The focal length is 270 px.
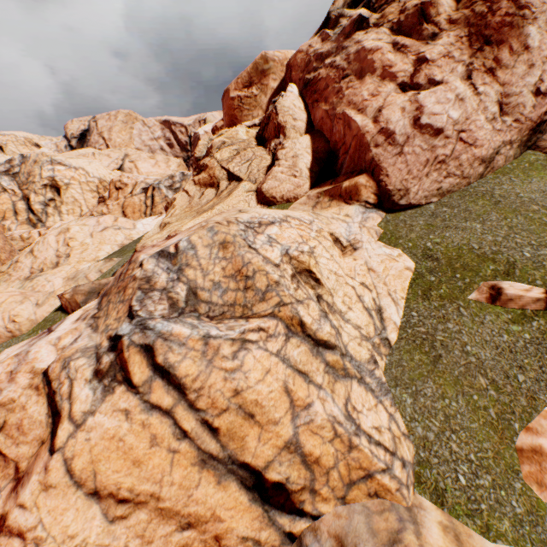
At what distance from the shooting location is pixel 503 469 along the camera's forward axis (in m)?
3.31

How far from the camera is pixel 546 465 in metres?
3.22

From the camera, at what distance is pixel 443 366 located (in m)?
4.14

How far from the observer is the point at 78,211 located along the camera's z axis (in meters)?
37.8

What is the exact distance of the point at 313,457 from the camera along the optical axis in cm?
320

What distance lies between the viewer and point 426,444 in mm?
3664

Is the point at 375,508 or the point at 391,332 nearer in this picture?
the point at 375,508

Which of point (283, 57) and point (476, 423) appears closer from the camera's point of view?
point (476, 423)

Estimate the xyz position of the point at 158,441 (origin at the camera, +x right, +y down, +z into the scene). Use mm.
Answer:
(-1282, 1873, 3051)

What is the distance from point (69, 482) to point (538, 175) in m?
9.28

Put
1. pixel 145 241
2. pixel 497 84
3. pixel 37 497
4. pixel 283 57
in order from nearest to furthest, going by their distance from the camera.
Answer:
pixel 37 497
pixel 497 84
pixel 145 241
pixel 283 57

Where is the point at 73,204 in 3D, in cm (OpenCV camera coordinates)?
(-2757, -947, 3762)

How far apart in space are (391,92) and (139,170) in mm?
60523

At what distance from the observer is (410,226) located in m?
6.07

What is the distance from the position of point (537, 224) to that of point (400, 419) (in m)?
4.35

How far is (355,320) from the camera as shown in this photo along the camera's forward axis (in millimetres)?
4363

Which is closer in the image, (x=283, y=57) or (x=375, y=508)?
(x=375, y=508)

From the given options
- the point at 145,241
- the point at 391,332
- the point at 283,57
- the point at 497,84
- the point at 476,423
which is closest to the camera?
the point at 476,423

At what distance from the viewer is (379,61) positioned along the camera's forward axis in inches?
285

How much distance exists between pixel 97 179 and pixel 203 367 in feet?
151

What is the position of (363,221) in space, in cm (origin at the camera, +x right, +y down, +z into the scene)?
(214, -123, 650)

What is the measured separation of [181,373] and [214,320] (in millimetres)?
856

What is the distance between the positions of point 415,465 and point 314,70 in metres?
11.3
